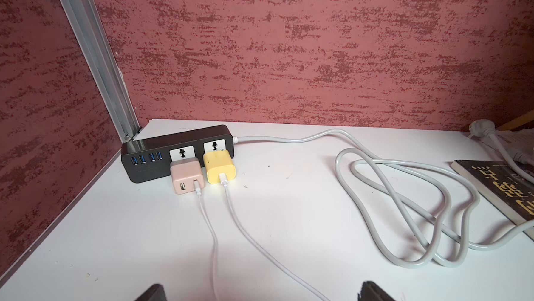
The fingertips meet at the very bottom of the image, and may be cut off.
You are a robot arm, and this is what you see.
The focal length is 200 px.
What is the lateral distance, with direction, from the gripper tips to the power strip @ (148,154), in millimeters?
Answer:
About 159 millimeters to the left, I think.
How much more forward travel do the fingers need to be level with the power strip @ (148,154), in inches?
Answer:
Roughly 7.9 inches ahead of the tips.
